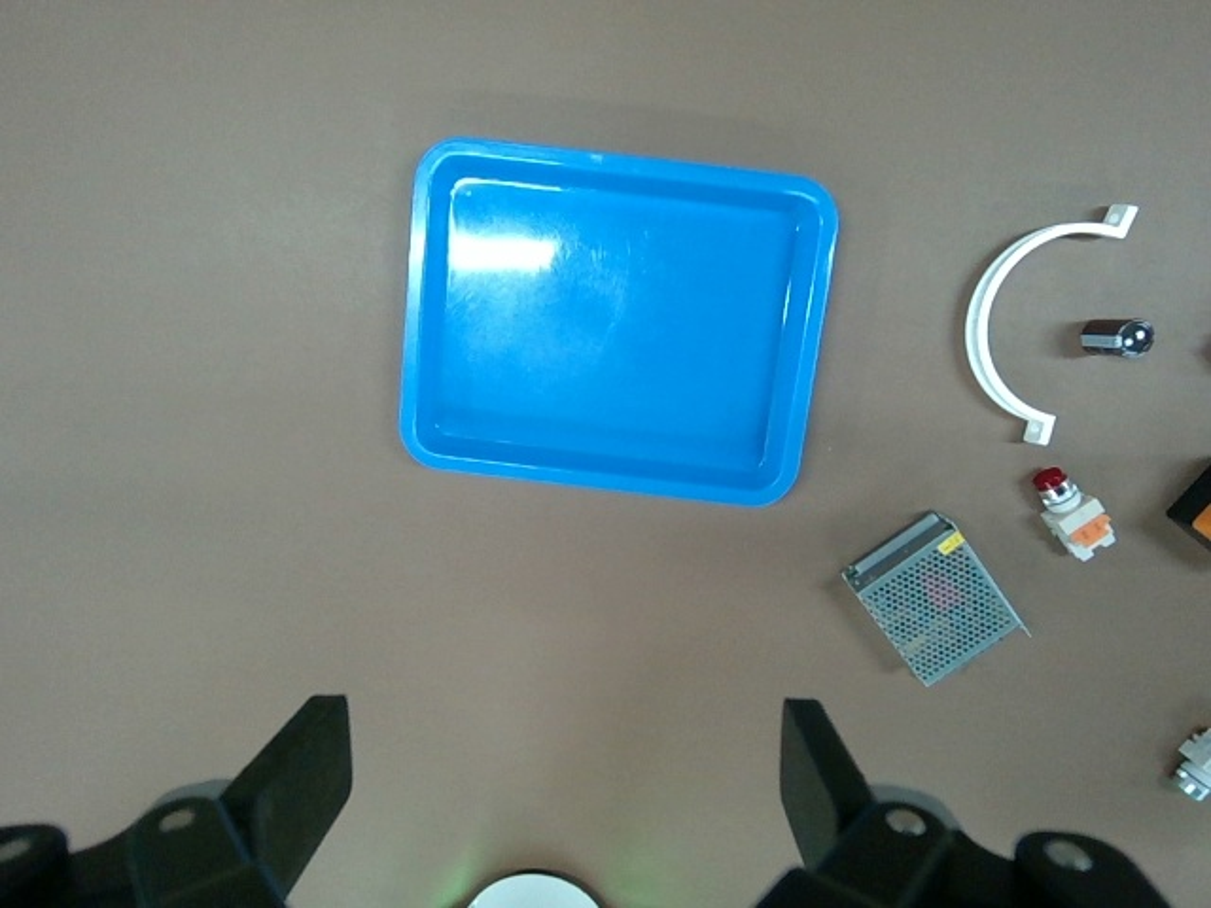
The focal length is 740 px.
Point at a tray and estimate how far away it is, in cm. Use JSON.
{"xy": [615, 316], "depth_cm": 61.6}
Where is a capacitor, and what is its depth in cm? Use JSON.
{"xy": [1128, 339], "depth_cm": 56.4}
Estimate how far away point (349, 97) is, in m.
0.59
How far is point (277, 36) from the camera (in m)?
0.58
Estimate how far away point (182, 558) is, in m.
0.67
